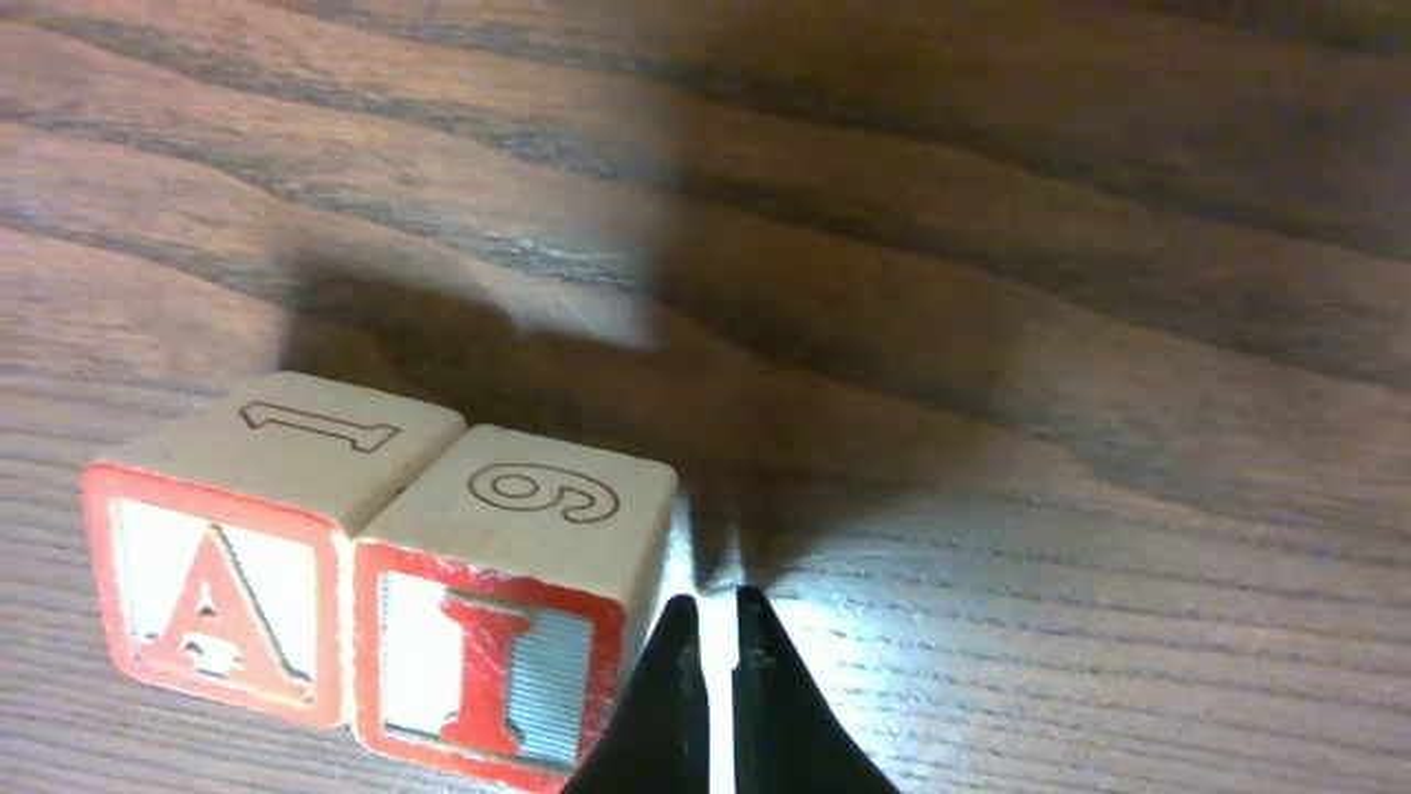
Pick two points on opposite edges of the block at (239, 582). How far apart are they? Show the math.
Actual size: about 4.2 cm
Edges: (210, 698), (294, 374)
Apparent size = sqrt((294 - 210)^2 + (698 - 374)^2) = 335 px
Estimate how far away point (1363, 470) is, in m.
0.087
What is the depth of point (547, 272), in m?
0.091
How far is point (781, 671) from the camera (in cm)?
7.1
